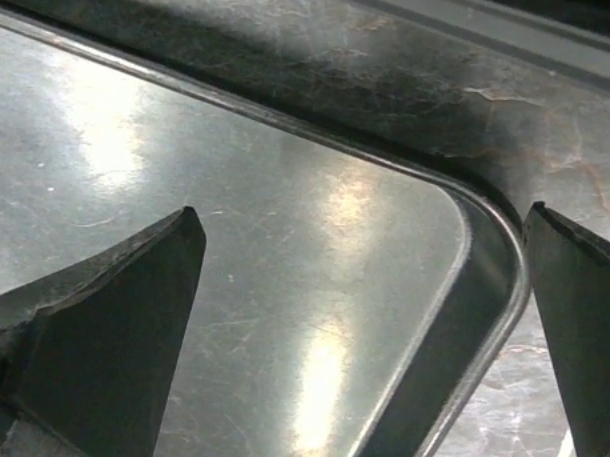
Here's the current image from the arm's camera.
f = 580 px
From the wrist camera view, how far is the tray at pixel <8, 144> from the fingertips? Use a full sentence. The gap between the jaw tips and the tray at pixel <8, 144> is about 0.122 meters.
